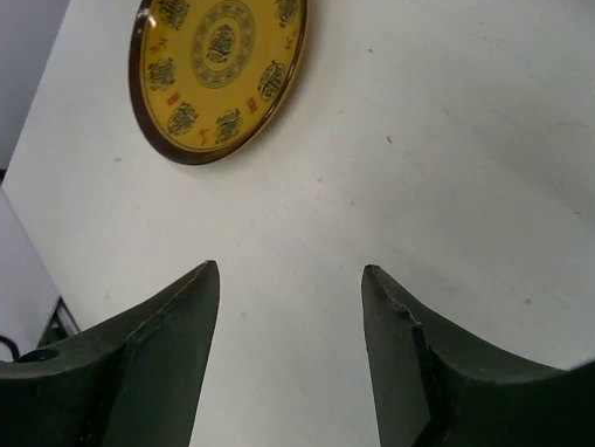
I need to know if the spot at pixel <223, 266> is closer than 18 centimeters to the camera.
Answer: No.
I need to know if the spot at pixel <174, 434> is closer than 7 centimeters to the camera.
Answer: No.
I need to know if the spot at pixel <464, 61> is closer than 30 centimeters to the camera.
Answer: Yes.
